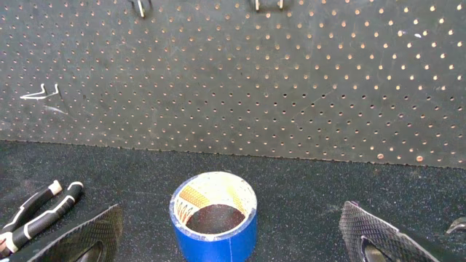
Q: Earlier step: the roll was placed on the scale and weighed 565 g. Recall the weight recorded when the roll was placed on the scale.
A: 565 g
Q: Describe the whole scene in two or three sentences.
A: A blue ring-shaped roll with a pale inside stands on a dark, carpet-like surface, with black-and-white handles lying to its left. Behind it is a dark pegboard with rows of small holes and a few metal hooks. Two gripper fingers reach in from the bottom edge of the photo.
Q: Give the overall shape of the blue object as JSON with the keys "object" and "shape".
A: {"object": "blue object", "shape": "hollow cylinder"}
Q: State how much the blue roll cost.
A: I can't tell its price from the photo.
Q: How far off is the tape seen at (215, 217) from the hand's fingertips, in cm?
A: 20.3
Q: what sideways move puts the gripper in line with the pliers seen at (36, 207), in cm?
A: 25.8 to the left
